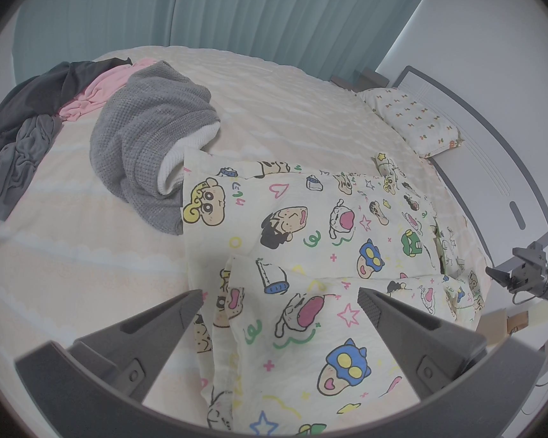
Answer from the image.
What's the distance to the spot at pixel (x=149, y=243) from the camera position? I need it in cm. Roughly is fine. Reply in plain English. Answer: The z-distance from the camera to the spot at pixel (x=149, y=243) is 13 cm.
What's the distance to the spot at pixel (x=149, y=193) from the camera position? I need it in cm. Roughly is fine. Reply in plain English. Answer: The z-distance from the camera to the spot at pixel (x=149, y=193) is 13 cm.
What's the distance to the spot at pixel (x=371, y=340) from the camera position? I need it in cm. Roughly is fine. Reply in plain English. Answer: The z-distance from the camera to the spot at pixel (x=371, y=340) is 12 cm.
What's the distance to the spot at pixel (x=423, y=262) from the camera position? I need it in cm. Roughly is fine. Reply in plain English. Answer: The z-distance from the camera to the spot at pixel (x=423, y=262) is 21 cm.
